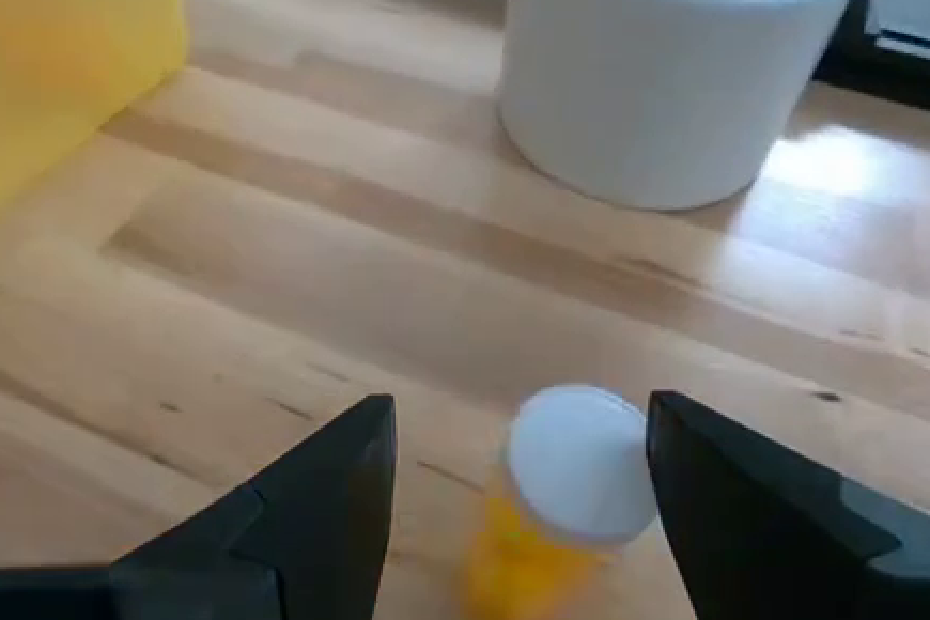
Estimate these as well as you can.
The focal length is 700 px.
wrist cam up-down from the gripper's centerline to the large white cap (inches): 0.2 down
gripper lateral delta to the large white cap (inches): 0.4 to the right
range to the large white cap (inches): 3.8
